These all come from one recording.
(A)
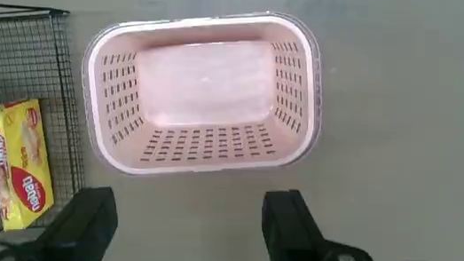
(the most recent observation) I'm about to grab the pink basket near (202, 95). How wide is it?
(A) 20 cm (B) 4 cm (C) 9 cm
A
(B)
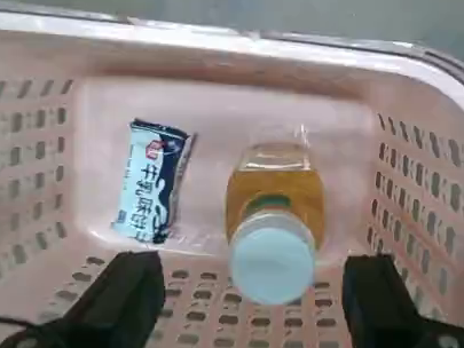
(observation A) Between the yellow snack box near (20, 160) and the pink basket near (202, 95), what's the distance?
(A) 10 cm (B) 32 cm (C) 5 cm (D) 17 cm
B
